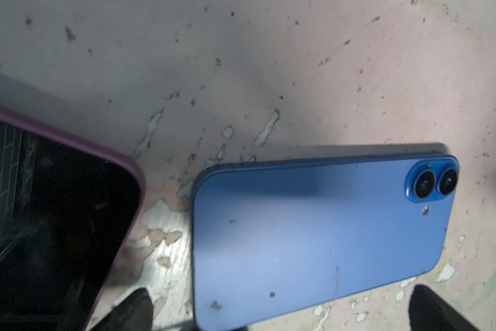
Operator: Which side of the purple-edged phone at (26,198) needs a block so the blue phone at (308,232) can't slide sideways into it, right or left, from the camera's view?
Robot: right
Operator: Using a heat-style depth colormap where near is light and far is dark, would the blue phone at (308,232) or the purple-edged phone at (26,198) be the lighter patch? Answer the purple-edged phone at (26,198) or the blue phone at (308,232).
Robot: the purple-edged phone
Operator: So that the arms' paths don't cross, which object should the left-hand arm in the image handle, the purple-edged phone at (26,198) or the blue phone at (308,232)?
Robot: the purple-edged phone
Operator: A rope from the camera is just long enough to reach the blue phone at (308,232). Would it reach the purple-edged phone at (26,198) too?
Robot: yes
